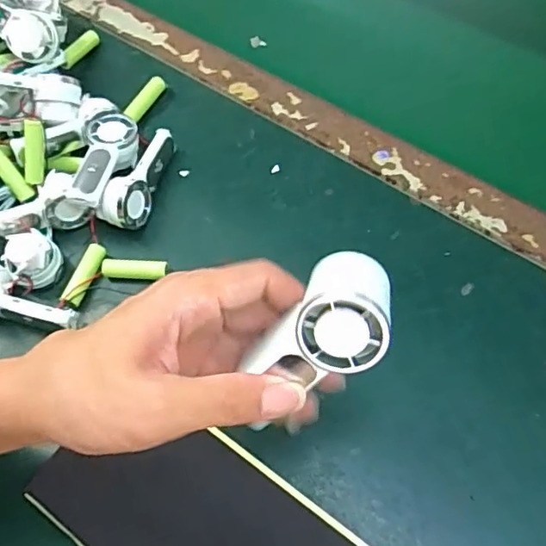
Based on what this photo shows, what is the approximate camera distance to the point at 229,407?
0.242 meters

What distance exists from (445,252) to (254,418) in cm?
24.3

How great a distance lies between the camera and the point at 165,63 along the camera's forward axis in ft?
1.790

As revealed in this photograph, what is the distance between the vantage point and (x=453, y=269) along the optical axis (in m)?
0.423

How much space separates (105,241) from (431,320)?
0.849 feet

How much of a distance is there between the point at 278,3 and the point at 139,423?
21.15 inches

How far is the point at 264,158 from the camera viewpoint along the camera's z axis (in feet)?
1.578

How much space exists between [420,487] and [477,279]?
0.514ft

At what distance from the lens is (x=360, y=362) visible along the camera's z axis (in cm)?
24.2

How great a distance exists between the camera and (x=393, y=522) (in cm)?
35.1

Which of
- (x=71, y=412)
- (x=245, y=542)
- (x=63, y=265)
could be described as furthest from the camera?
(x=63, y=265)

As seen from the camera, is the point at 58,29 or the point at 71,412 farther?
the point at 58,29

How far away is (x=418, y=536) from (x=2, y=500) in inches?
10.59

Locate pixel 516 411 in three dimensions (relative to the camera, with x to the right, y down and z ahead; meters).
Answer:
(0.163, 0.092, 0.374)

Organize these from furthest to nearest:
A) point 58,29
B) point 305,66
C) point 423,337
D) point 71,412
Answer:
point 305,66, point 58,29, point 423,337, point 71,412

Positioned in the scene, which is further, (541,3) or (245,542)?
(541,3)

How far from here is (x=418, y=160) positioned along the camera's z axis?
0.464 meters

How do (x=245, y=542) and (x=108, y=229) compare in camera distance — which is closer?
(x=245, y=542)

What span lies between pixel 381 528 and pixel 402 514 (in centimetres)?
1.6

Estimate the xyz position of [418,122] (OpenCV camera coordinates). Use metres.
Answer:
(0.162, -0.167, 0.620)

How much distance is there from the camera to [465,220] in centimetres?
43.9

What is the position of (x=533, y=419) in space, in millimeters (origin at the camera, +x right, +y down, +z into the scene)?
(173, 97, 371)

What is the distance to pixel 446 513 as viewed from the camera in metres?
0.353
